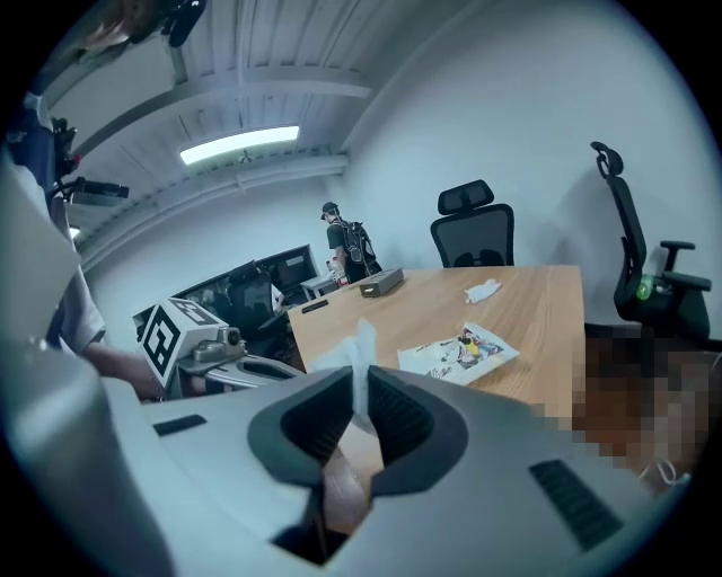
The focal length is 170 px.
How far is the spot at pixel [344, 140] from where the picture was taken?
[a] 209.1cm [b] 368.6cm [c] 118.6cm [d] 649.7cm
[a]
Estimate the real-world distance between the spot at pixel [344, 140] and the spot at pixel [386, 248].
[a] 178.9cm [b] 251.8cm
[a]
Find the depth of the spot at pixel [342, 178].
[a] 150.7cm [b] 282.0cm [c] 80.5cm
[b]
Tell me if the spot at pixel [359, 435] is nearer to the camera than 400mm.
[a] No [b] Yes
[b]
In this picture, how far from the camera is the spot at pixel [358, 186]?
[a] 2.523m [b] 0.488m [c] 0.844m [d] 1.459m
[a]
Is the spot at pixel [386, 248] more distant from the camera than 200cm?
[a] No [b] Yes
[b]
